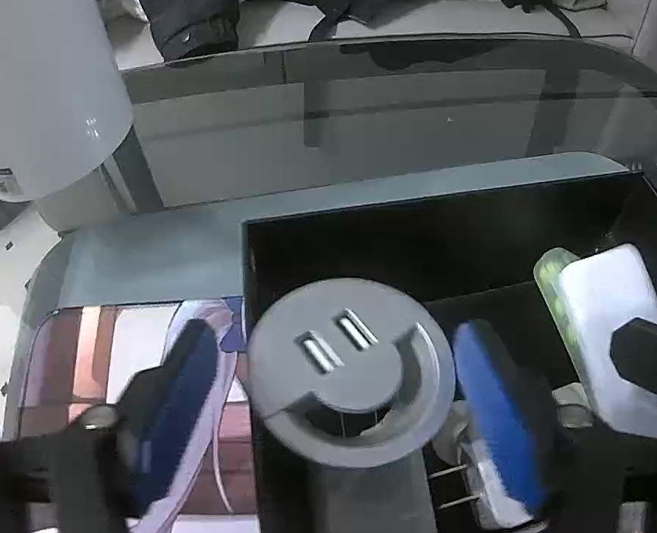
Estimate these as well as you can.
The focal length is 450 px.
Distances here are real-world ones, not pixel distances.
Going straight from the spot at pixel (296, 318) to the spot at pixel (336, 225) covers 4.5 centimeters.
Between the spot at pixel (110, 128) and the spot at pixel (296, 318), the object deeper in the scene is the spot at pixel (110, 128).
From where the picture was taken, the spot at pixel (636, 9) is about 57.6 centimeters away.
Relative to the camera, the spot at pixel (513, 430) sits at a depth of 8.1 centimeters.
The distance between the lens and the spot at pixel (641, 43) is 60.3 centimeters.
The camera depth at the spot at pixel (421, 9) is 60.6 centimeters.
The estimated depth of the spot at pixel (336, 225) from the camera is 15.4 centimeters.
